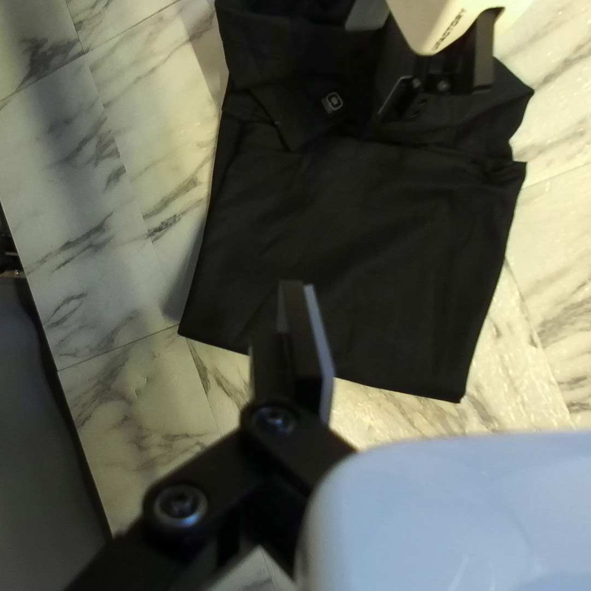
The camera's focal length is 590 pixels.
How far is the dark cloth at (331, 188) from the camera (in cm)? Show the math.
Actual size ≈ 27.4 cm
Edge pixels: (215, 160), (507, 232)
Size in pixels = √((507 - 215)² + (232 - 160)²) = 301 px
Depth = focal length × actual size / size in pixels = 590 × 27.4 / 301 = 53.7 cm
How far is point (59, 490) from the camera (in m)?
0.611
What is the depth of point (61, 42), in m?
0.642
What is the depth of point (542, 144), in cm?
50.6
